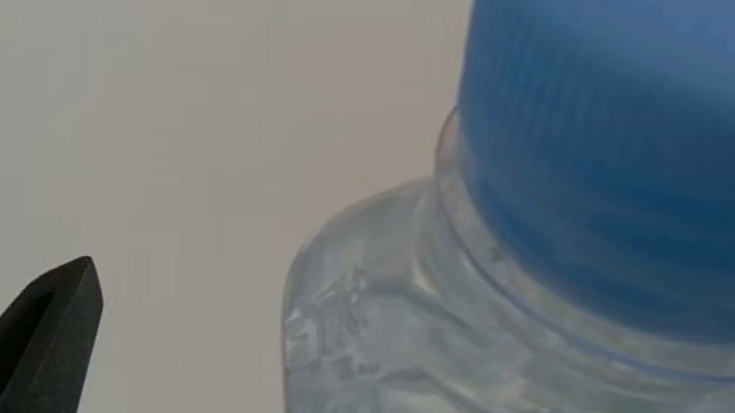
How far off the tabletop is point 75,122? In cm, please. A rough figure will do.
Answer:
About 0 cm
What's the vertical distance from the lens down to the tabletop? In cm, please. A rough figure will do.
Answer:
About 19 cm
